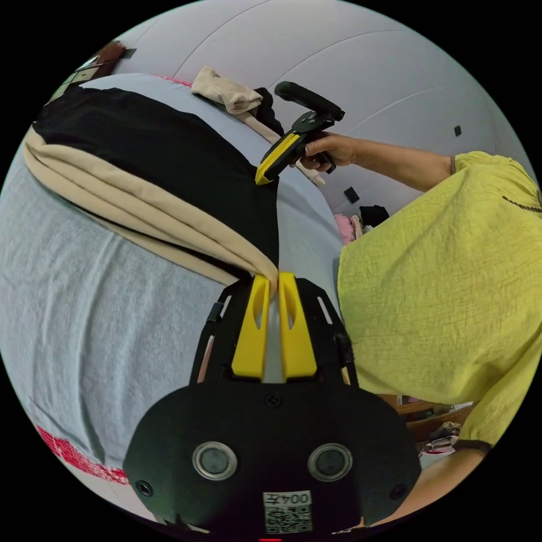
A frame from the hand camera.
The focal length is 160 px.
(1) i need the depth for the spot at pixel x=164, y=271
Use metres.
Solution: Roughly 0.135 metres.
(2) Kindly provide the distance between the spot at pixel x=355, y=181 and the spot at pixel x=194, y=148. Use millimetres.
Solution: About 1509 millimetres, straight-line.
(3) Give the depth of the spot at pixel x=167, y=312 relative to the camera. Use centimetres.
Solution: Its depth is about 12.4 centimetres.
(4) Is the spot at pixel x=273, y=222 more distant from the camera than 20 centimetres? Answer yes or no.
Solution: yes
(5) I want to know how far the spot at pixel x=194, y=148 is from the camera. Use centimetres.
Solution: Around 20.1 centimetres.
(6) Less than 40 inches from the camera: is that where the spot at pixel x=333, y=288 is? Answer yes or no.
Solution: yes
